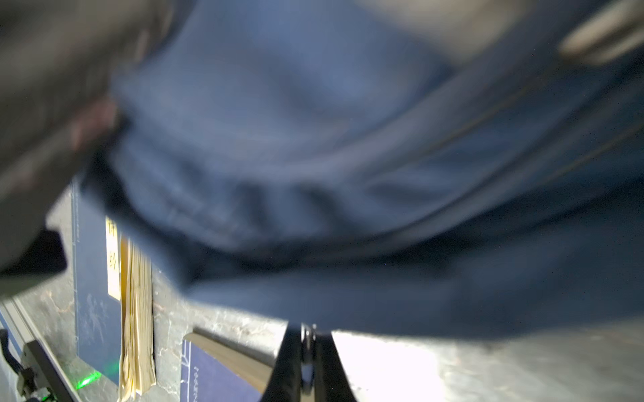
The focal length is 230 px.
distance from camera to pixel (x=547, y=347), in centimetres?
9.8 cm
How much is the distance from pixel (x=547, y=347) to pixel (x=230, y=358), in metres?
0.179 m
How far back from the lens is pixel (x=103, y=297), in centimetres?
21.9 cm
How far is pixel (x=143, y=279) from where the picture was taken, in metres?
0.206 m
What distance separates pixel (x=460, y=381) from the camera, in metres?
0.112 m
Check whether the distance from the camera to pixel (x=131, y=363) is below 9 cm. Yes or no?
no
